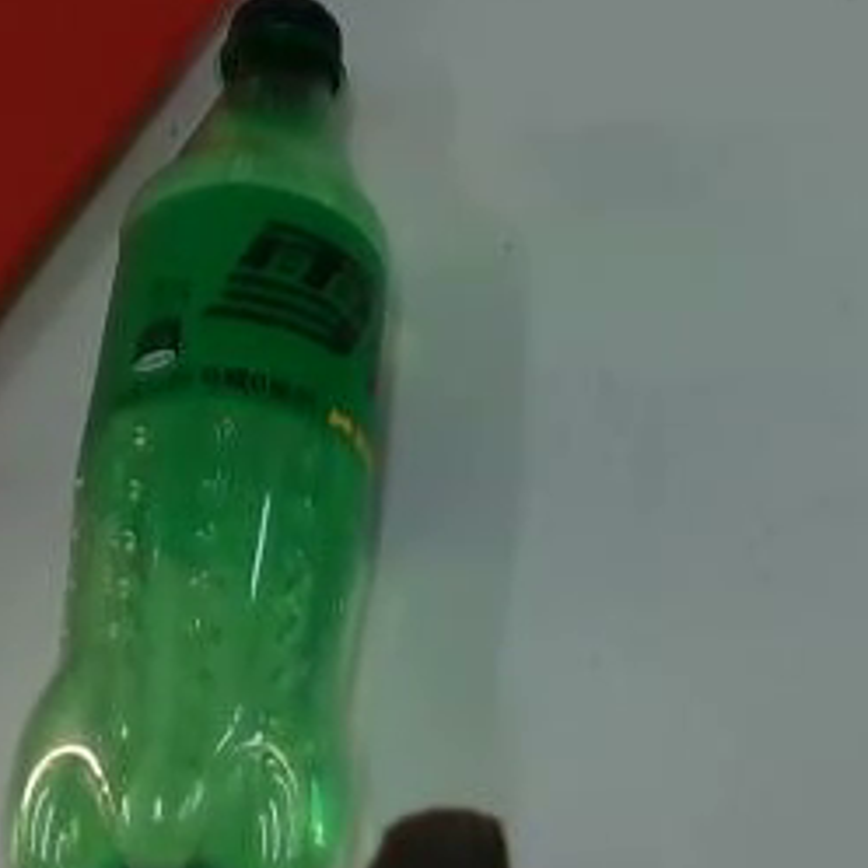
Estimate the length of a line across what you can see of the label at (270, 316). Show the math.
Real size ≈ 5.8 cm
Opposite edges: (113, 292), (379, 334)
Size in the image = √((379 − 113)² + (334 − 292)²) = 269 px
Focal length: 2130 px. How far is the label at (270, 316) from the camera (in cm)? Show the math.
Distance from the camera = focal length × real size ÷ size in the image = 2130 × 5.8 ÷ 269 = 45.9 cm
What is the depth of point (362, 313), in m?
0.467
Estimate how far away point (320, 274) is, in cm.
46.0
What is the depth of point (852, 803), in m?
0.431
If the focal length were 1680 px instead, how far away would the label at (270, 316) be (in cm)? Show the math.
Distance from the camera = focal length × real size ÷ size in the image = 1680 × 5.8 ÷ 269 = 36.2 cm
